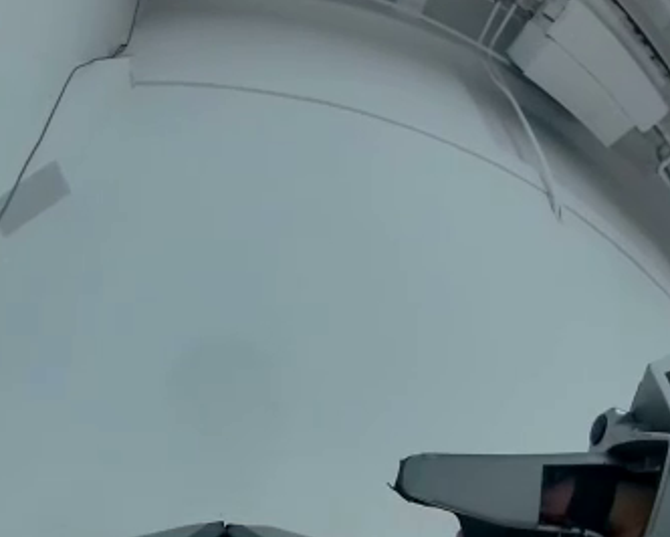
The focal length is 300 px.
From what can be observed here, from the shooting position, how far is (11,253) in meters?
0.44

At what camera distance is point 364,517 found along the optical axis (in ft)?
1.48

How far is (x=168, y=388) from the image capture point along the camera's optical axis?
43.5cm

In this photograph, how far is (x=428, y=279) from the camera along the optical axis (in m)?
0.77

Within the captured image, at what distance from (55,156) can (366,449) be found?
878mm

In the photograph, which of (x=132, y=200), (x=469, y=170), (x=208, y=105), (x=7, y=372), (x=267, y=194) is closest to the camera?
(x=7, y=372)

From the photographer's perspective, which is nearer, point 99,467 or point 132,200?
point 99,467

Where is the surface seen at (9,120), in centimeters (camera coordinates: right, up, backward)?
(-62.3, 38.9, -42.1)

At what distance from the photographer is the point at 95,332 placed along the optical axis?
1.417 ft

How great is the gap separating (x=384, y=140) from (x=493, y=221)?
40.4 cm

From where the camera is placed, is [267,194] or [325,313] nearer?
[325,313]

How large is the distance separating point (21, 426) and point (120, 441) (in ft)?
0.65

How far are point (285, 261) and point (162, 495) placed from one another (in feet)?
1.68

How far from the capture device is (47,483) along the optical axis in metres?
0.26

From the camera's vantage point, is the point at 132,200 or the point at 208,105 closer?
the point at 132,200

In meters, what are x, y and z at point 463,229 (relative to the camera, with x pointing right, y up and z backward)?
(0.359, 0.119, -0.919)

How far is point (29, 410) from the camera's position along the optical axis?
12.22 inches

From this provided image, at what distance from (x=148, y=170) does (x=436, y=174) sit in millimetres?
807

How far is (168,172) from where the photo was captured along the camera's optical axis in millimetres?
666

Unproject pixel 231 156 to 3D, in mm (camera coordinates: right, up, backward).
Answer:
(-239, 289, -751)

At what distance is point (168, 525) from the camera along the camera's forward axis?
0.32 metres

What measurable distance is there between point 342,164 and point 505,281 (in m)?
0.54

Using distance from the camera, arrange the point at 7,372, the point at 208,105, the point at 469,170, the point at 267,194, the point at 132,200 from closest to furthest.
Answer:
the point at 7,372 → the point at 132,200 → the point at 267,194 → the point at 208,105 → the point at 469,170
